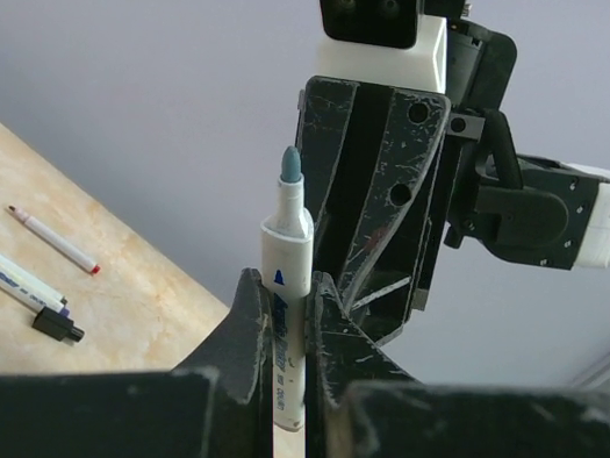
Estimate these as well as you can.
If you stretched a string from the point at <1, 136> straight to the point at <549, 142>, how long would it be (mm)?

The actual distance between the point at <1, 136> and the point at <549, 142> is close to 618 mm.

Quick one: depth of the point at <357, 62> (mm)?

From where the picture was taken, the point at <357, 62> is about 198 mm away.

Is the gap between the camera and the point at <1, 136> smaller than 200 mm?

no

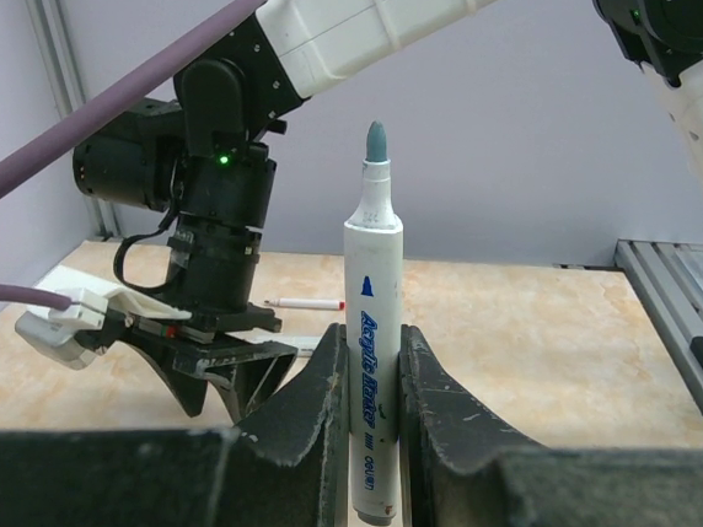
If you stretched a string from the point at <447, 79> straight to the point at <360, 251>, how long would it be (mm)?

The actual distance between the point at <447, 79> and the point at <360, 251> is close to 579 mm.

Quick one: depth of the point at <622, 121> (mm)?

From where the picture was taken, the point at <622, 121> is about 626 mm away.

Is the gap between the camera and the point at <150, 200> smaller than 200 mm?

no

